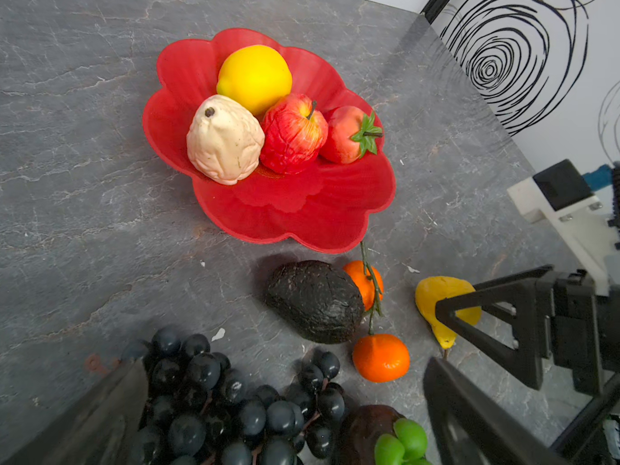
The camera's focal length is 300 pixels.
### does the red apple at pixel x=293, y=123 sit within 1cm of the gripper's straight-ahead line? Return a boolean.
false

### Which vertical direction in the frame gets the red apple at pixel x=293, y=123 over to the red flower-shaped fruit bowl at pixel x=314, y=206?
down

### Would a straight-line move of 12cm from the gripper's fingertips be enough to reach the wrinkled yellow pear-like fruit at pixel x=224, y=136? Return a boolean.
false

### Is it true that advancing the gripper 10cm would make its fingertips undershoot the red apple at pixel x=293, y=123? Return a boolean.
true

### Would a straight-line move of 16cm from the gripper's fingertips be too short to reach the yellow lemon at pixel x=254, y=82? Return a boolean.
true

### Tell me if the gripper is on the right or left side of the red flower-shaped fruit bowl at pixel x=314, y=206 as shown in the photo.
left

